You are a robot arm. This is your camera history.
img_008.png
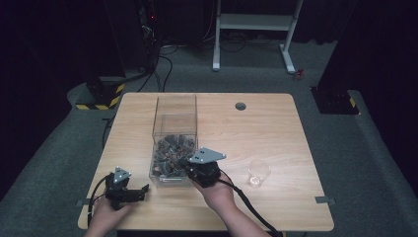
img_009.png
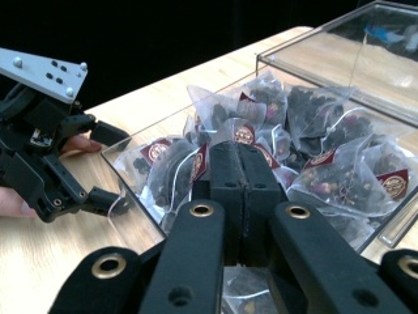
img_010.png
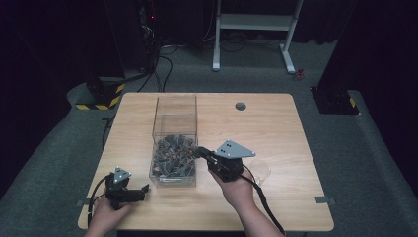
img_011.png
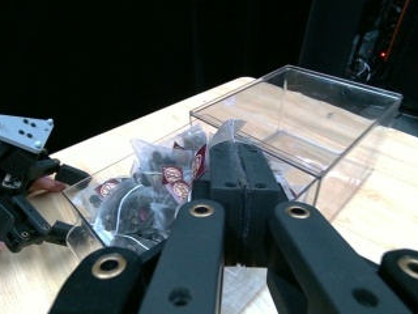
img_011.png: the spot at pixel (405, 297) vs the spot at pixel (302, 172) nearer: spot at pixel (405, 297)
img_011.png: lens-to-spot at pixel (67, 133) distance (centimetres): 101.8
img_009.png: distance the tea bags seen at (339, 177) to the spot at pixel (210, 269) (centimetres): 11.9
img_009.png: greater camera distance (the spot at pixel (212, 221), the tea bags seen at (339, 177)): tea bags seen at (339, 177)
